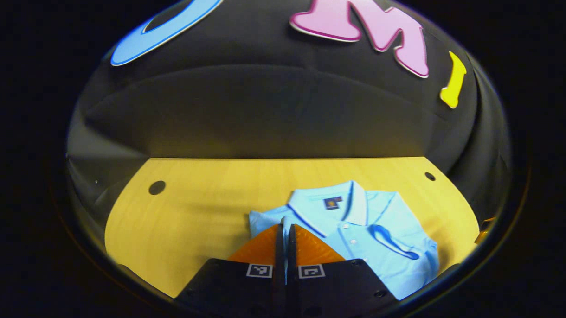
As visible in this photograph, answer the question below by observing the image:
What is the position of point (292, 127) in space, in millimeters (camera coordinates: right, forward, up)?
(17, 279, 69)

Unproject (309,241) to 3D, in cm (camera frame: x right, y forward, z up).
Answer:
(2.1, 10.1, -7.5)

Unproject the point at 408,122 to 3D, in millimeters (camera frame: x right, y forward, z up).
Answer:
(336, 279, 111)

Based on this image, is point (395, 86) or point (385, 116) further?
point (385, 116)

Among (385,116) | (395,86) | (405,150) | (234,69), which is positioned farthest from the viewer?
(405,150)

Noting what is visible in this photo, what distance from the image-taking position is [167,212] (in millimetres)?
198

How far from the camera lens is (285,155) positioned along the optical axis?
1.133ft

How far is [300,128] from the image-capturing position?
28.2cm

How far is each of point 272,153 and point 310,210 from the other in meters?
0.164

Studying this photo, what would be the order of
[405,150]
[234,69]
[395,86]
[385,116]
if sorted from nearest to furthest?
[234,69] < [395,86] < [385,116] < [405,150]

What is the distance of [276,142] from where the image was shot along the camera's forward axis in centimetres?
30.7

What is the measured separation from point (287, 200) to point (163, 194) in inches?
10.51

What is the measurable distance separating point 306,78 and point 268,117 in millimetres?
104

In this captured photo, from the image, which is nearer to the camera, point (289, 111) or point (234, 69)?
point (234, 69)

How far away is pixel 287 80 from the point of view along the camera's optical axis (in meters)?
0.204

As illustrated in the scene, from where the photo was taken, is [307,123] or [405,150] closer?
[307,123]

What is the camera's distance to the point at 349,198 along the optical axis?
27.7 cm

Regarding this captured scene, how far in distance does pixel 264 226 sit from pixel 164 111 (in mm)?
299

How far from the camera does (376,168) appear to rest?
0.351 meters

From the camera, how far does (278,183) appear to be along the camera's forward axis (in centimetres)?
30.0

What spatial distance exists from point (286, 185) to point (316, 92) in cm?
20.7

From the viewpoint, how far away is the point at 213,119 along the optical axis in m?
0.245

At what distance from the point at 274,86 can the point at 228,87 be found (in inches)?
2.95
